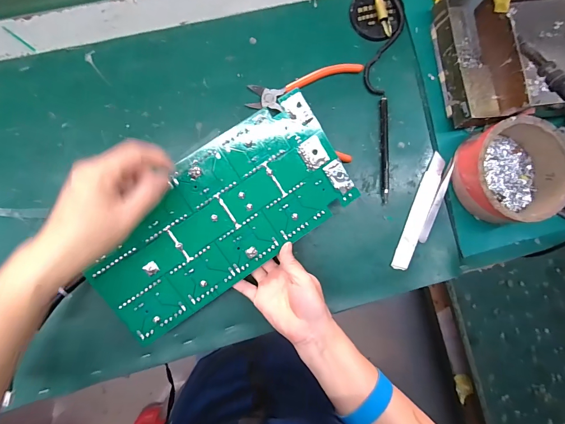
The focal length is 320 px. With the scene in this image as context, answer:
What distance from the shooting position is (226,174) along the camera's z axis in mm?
336

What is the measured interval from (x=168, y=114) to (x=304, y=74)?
0.585 feet

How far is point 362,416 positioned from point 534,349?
1021 millimetres

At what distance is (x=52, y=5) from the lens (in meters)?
0.398

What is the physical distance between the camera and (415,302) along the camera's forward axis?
3.621 ft

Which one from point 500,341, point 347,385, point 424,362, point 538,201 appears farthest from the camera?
point 424,362

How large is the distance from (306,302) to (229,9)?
369 millimetres

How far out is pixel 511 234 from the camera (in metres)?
0.420

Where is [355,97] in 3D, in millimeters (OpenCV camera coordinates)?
(94, -149, 413)

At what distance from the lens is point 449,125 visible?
1.363ft

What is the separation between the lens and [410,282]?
401 mm

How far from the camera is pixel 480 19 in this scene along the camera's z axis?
0.399m

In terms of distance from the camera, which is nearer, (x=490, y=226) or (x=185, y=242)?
(x=185, y=242)

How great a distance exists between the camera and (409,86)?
418 mm

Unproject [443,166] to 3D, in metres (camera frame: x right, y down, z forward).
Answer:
(0.209, -0.059, 0.414)

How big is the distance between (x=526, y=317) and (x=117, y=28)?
1275 millimetres

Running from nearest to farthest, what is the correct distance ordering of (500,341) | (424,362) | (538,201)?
1. (538,201)
2. (500,341)
3. (424,362)

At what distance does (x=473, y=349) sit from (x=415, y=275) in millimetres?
781

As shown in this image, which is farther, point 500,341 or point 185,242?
point 500,341

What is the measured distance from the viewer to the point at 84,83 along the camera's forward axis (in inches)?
15.13

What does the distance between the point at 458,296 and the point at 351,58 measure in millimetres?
859

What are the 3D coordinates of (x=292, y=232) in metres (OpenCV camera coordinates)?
(0.012, 0.023, 0.356)

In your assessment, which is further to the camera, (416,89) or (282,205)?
(416,89)
